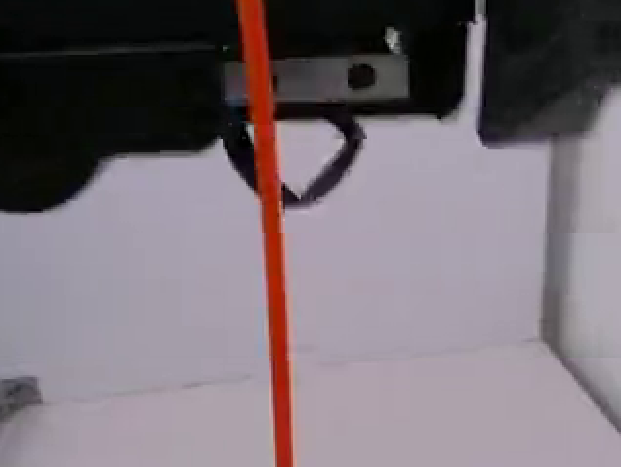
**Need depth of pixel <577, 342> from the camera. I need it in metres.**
0.904 meters

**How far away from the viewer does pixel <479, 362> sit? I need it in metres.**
0.915 meters

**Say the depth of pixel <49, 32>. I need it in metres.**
0.144 meters

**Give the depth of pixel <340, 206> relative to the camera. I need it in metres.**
0.854 meters

